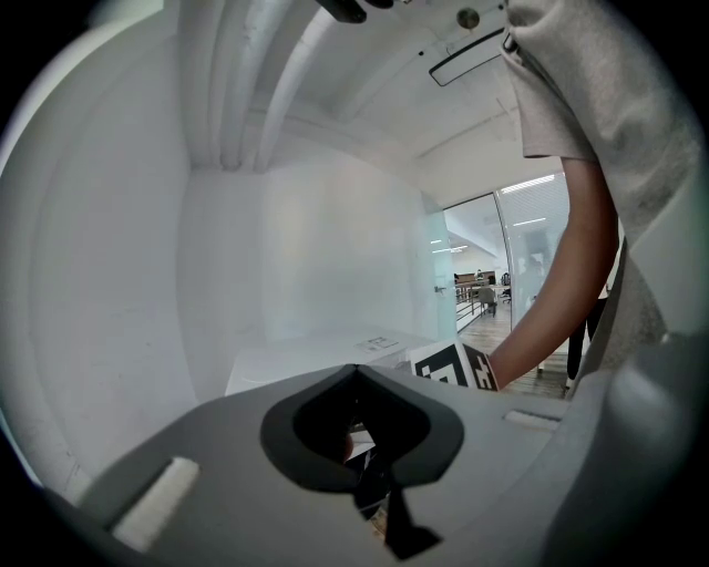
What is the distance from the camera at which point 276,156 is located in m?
1.055

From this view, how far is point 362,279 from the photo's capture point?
55.13 inches

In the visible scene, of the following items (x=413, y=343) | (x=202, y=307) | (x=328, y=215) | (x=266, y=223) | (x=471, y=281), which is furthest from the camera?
(x=471, y=281)

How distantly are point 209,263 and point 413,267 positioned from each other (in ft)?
5.912

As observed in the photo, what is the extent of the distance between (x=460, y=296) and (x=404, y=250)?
9.320 ft

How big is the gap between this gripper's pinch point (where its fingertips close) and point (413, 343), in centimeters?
30.0

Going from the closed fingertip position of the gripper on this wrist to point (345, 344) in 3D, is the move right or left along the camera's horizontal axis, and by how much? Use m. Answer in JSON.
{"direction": "left", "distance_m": 0.033}

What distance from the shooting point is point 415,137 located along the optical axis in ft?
5.538

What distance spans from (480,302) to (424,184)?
10.808 ft

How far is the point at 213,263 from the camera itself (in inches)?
32.67

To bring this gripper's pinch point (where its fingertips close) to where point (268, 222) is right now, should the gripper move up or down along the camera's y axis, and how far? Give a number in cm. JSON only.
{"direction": "up", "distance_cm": 46.3}

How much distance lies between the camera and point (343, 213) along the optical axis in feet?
4.432

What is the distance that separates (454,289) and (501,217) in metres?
1.238

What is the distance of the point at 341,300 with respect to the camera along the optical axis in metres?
1.278

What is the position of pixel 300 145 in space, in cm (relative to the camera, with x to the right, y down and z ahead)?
(-46.7, -118.3, 117.0)

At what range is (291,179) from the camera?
111.9 centimetres

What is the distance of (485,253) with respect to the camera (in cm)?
356.2

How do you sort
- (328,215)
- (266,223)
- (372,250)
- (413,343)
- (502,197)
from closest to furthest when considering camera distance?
1. (413,343)
2. (266,223)
3. (328,215)
4. (372,250)
5. (502,197)

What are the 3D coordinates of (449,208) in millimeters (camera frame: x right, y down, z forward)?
(1520, -1188, 2360)

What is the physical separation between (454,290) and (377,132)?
7.922 ft

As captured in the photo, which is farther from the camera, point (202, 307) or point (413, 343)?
point (202, 307)

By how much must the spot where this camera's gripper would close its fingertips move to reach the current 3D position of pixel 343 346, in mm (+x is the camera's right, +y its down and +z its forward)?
(-35, 107, 294)

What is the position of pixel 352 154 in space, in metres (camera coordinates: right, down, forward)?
(-0.020, -1.310, 1.466)

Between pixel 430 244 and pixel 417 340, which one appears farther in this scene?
pixel 430 244

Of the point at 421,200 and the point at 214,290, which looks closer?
the point at 214,290

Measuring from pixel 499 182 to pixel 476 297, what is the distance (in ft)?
9.661

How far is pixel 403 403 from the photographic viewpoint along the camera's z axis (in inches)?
2.40
